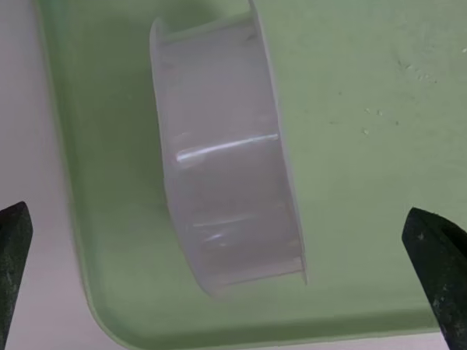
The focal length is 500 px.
[INFO] the round white plastic case at pixel [225, 165] long side: 8 cm.
[INFO] depth at the round white plastic case at pixel [225, 165]: 14 cm.
[INFO] the round white plastic case at pixel [225, 165] est. width: 3 cm.
